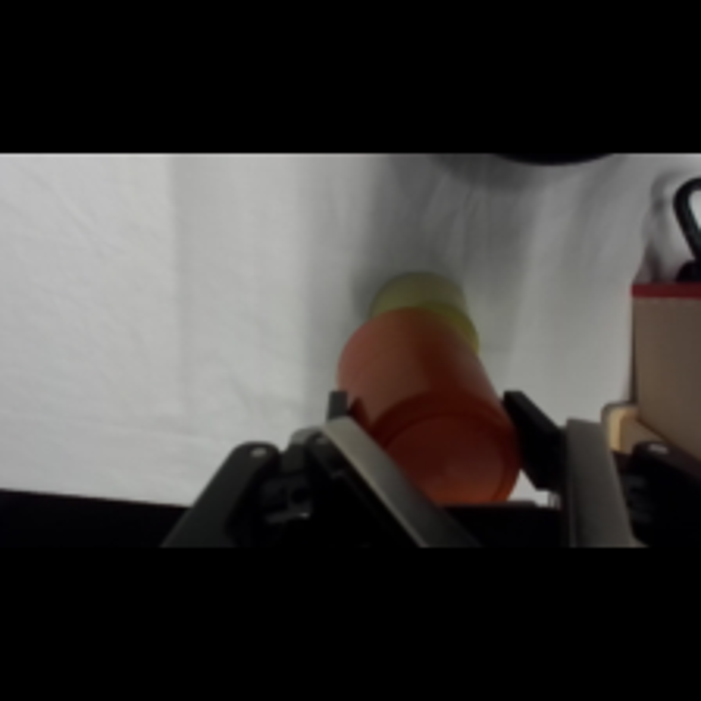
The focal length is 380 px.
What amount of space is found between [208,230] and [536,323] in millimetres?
268

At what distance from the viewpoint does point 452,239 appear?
0.29 metres

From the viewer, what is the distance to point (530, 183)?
271 mm

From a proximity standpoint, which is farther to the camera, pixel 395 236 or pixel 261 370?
pixel 261 370

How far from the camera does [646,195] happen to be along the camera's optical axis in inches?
10.59

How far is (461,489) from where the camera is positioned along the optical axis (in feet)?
0.43

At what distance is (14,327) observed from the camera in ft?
1.08

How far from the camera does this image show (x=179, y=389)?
1.102 ft

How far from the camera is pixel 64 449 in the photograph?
0.36m

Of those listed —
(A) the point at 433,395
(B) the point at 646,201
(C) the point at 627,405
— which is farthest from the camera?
(C) the point at 627,405

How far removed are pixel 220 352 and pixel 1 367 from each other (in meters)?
0.20

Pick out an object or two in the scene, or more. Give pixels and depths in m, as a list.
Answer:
- orange cup (430, 405): 0.122 m
- yellow cup (420, 292): 0.243 m

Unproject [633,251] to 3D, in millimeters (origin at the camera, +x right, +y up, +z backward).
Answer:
(209, 77, -280)

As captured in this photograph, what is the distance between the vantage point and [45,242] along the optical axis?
12.05 inches

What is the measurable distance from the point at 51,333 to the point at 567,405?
1.463 ft

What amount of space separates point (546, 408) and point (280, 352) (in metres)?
0.23

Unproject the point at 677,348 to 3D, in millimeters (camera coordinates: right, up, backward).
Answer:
(217, 4, -252)

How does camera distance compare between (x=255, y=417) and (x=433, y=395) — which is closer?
(x=433, y=395)
